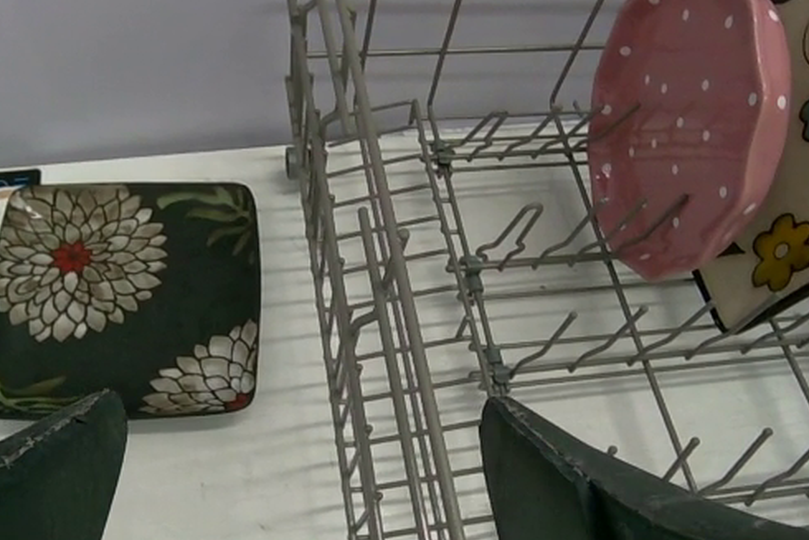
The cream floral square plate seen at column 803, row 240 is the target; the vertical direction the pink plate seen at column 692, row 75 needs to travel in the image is down.
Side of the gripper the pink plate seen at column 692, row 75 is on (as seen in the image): right
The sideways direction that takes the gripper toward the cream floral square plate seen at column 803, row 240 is right.
